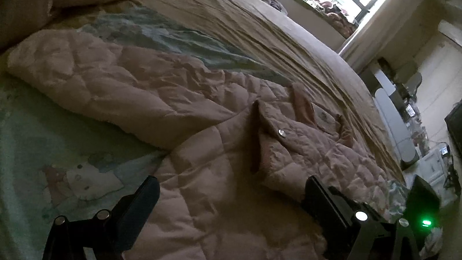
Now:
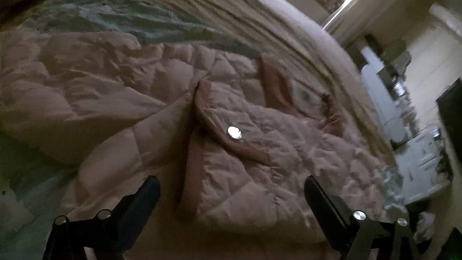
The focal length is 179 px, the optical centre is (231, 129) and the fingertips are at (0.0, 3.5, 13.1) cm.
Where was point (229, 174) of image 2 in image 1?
[283, 155]
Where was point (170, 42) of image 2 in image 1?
[226, 68]
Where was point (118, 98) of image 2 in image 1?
[203, 105]
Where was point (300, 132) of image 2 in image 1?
[320, 139]
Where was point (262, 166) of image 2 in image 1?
[298, 155]
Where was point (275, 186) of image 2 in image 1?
[306, 167]
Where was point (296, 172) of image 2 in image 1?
[318, 163]
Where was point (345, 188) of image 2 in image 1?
[352, 181]
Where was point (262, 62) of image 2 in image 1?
[292, 90]
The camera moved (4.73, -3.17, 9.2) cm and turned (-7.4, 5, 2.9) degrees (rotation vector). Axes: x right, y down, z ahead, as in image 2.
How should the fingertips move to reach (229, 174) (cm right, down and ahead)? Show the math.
In image 1: (283, 155)
Lens distortion: small
Corrected for the turn = (283, 155) rotated by (7.4, -5, -2.9) degrees = (267, 129)
Parallax in y = 129 - 174 = -45 px
Pixels from centre = 129 - 129 = 0 px
Depth = (focal length * move down - pixels from centre * move ahead) / parallax = (179 * (-3.17) - 0 * 9.2) / (-45) = (-567.43 - 0) / (-45) = -567.43 / (-45) = 12.6 cm
Right of the camera = (x - centre x) * depth / focal length = (229 - 231) * 12.6 / 179 = -0.1 cm
Down from the camera = (y - centre y) * depth / focal length = (174 - 129) * 12.6 / 179 = 3.2 cm
Offset = (right, down, depth) - fingertips = (-0.1, 3.2, 12.6) - (0.0, 3.5, 13.1) = (-0.1, -0.3, -0.5) cm
Would closing now pinch that exact spot? yes
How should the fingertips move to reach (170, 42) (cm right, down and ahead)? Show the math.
In image 1: (226, 68)
Lens distortion: too large to triangulate
Estimated depth ~ 25.0 cm
Right of the camera ~ -9.8 cm
Down from the camera ~ -13.9 cm
Offset = (right, down, depth) - fingertips = (-9.8, -13.9, 25.0) - (0.0, 3.5, 13.1) = (-9.8, -17.4, 11.9) cm
Would closing now pinch that exact spot? no
